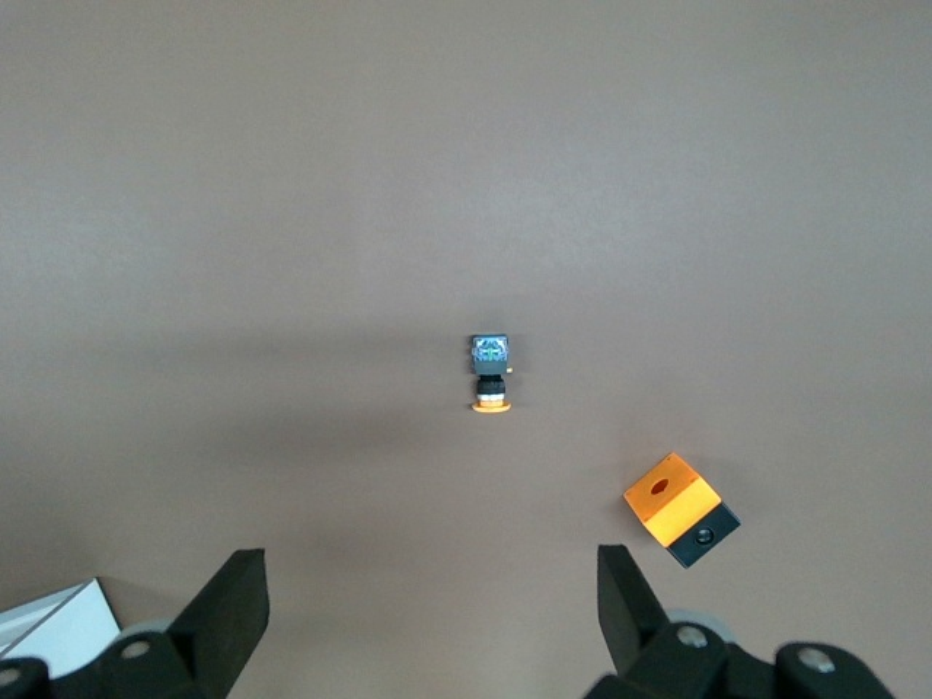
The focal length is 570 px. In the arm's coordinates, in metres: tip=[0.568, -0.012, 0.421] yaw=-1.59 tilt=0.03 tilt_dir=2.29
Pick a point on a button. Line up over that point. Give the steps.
Button: at (492, 373)
Where the gripper would land: (463, 354)
Offset right in the image ≈ 0.030 m
Offset up in the image ≈ -0.015 m
Image right, in the arm's axes = (cos(yaw), sin(yaw)) = (cos(-1.59), sin(-1.59)) = (-0.019, -1.000)
Image up, in the arm's axes = (-sin(yaw), cos(yaw)) = (1.000, -0.019)
Move = offset right × image right + offset up × image up = 0.030 × (-0.019, -1.000) + (-0.015) × (1.000, -0.019) = (-0.016, -0.030) m
New position = tip + move = (0.568, -0.012) + (-0.016, -0.030) = (0.552, -0.042) m
Distance to move = √((-0.016)² + (-0.030)²) = 0.034 m
Lined up before moving (within 0.02 m)? 0.034 ≥ 0.02, so no
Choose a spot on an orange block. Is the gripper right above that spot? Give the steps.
Orange block: at (679, 506)
Where the gripper would land: (463, 354)
Offset right in the image ≈ 0.205 m
Offset up in the image ≈ -0.136 m
Image right, in the arm's axes = (cos(yaw), sin(yaw)) = (cos(-1.59), sin(-1.59)) = (-0.019, -1.000)
Image up, in the arm's axes = (-sin(yaw), cos(yaw)) = (1.000, -0.019)
Move = offset right × image right + offset up × image up = 0.205 × (-0.019, -1.000) + (-0.136) × (1.000, -0.019) = (-0.140, -0.202) m
New position = tip + move = (0.568, -0.012) + (-0.140, -0.202) = (0.428, -0.214) m
Distance to move = √((-0.140)² + (-0.202)²) = 0.246 m
Lined up (within 0.02 m)? 0.246 ≥ 0.02, so no
